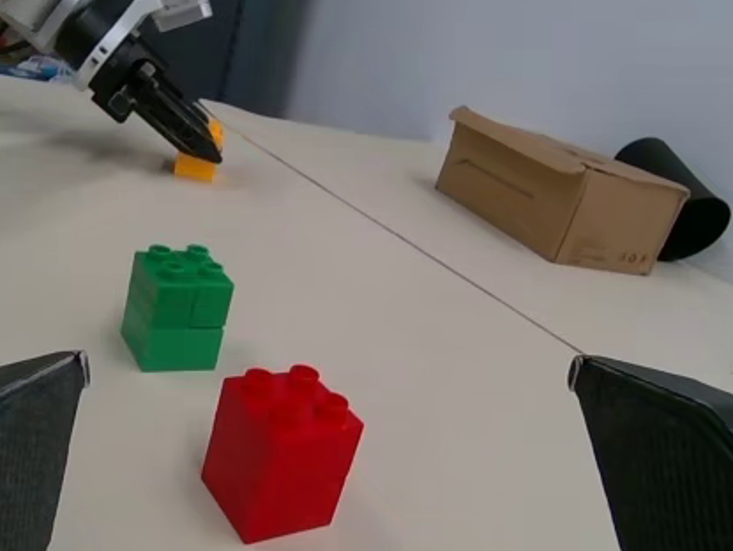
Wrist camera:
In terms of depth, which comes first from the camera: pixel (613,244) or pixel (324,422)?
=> For pixel (613,244) versus pixel (324,422), closer to the camera is pixel (324,422).
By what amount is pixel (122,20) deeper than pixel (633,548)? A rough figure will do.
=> Compared with pixel (633,548), pixel (122,20) is farther from the lens by 38 cm.
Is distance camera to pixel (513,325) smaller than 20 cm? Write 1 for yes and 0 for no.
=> 0
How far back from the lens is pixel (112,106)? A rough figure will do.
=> From where the picture was taken, pixel (112,106) is about 48 cm away.
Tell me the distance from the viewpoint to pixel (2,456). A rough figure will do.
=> Pixel (2,456) lies at roughly 7 cm from the camera.
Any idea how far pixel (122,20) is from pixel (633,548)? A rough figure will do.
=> Going straight from pixel (122,20) to pixel (633,548) covers 47 cm.
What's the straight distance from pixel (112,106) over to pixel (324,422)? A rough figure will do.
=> The real-world distance between pixel (112,106) and pixel (324,422) is approximately 36 cm.
